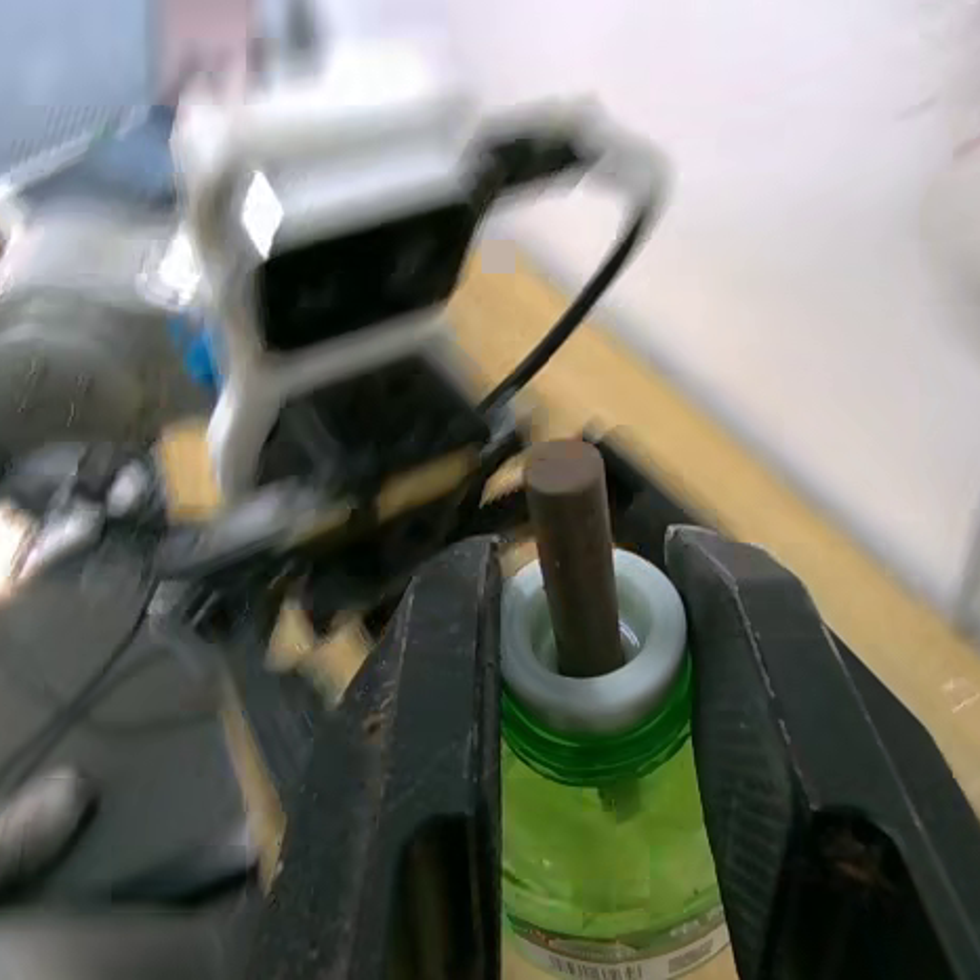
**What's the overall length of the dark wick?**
That's around 0.026 meters.

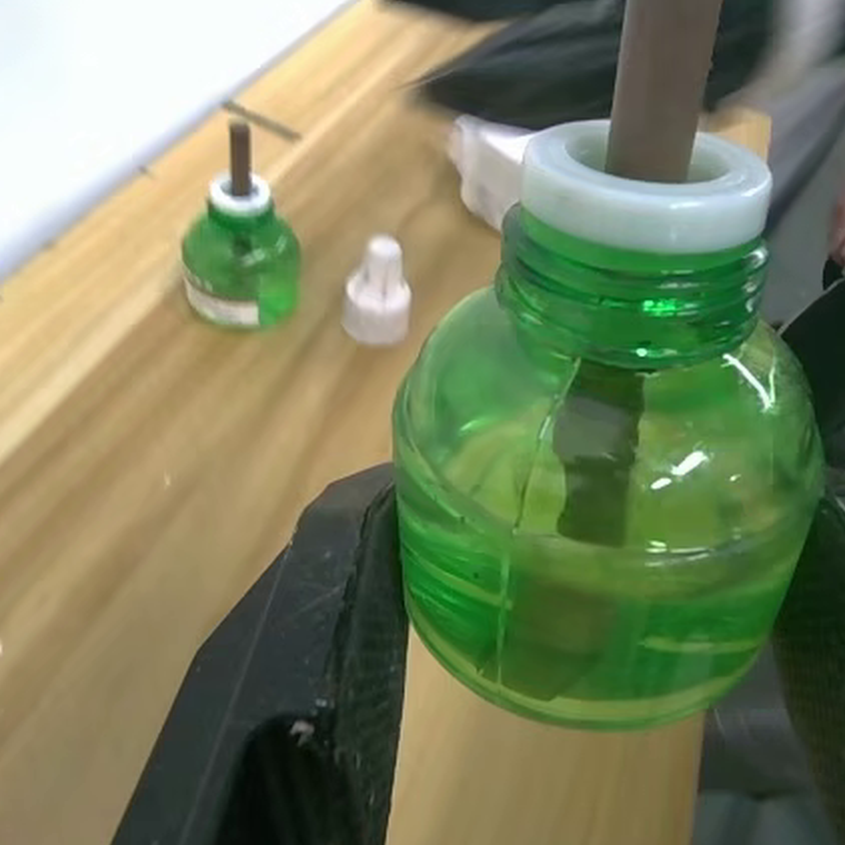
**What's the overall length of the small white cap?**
That's around 0.043 meters.

